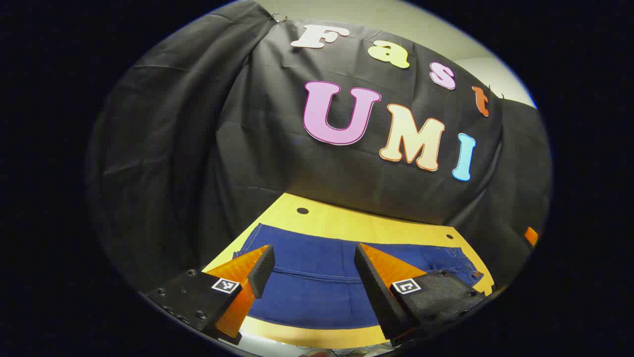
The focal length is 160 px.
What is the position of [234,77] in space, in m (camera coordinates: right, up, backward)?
(-0.433, 0.622, -0.576)

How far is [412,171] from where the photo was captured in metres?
0.620

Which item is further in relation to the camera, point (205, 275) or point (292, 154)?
point (292, 154)

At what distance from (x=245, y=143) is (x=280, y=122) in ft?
0.662

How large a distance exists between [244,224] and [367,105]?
904 mm

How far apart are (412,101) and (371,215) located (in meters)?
0.638

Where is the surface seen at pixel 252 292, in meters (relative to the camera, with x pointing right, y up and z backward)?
(-0.040, -0.080, -0.071)

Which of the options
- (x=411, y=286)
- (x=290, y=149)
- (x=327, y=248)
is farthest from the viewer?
(x=290, y=149)

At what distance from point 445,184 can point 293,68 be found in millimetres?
974

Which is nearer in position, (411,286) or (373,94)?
(411,286)

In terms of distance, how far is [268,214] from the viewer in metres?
0.542

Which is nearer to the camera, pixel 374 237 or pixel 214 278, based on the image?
pixel 214 278

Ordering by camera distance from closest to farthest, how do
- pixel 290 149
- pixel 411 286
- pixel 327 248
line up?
1. pixel 411 286
2. pixel 327 248
3. pixel 290 149

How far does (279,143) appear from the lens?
0.651 metres

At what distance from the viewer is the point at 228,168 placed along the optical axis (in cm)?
71.2

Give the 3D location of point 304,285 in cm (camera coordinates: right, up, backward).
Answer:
(-2.7, -25.9, -27.7)

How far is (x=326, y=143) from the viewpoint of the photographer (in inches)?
24.75

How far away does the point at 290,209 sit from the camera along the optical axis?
2.001 feet

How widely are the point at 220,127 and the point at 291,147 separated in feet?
1.351

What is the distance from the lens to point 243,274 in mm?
80

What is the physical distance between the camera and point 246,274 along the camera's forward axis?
0.081 m

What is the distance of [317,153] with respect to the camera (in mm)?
645

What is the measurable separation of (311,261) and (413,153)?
24.52 inches
